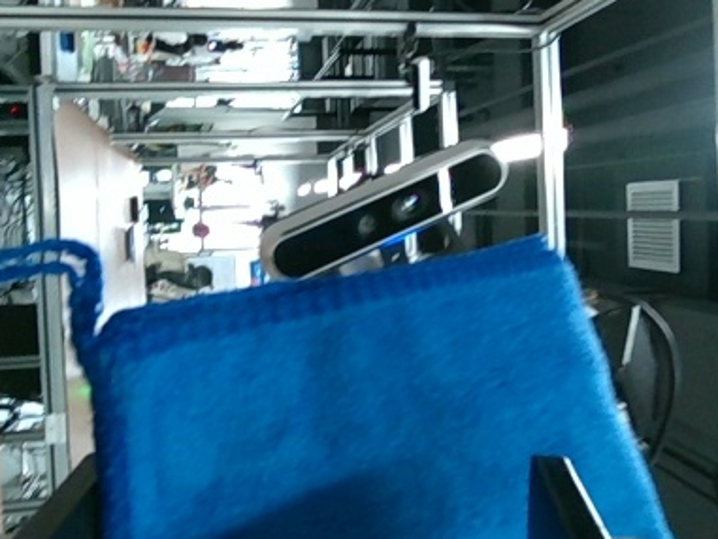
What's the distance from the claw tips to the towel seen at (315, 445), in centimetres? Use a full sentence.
The gap between the jaw tips and the towel seen at (315, 445) is about 1.9 cm.

